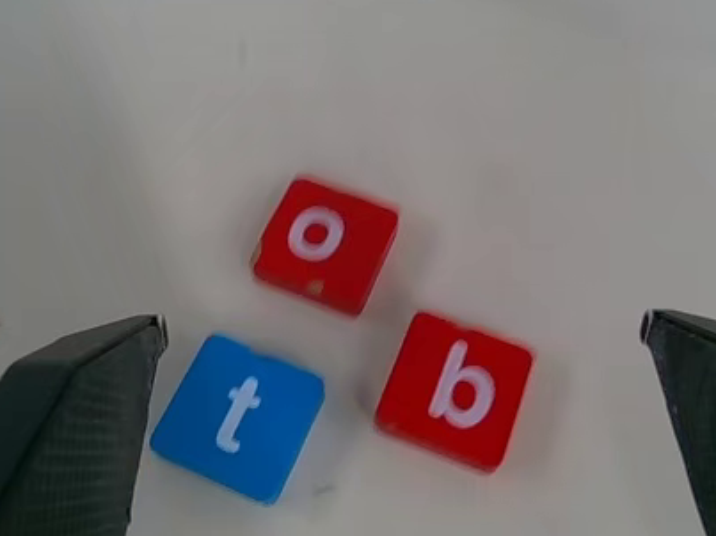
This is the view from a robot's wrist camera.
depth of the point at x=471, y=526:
16.6 cm
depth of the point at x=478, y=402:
16.6 cm
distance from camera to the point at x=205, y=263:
19.5 cm
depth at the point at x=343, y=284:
18.2 cm
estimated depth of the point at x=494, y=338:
17.3 cm
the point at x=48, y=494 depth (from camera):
6.7 cm
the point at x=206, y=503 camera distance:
16.9 cm
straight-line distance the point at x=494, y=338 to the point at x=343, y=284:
4.1 cm
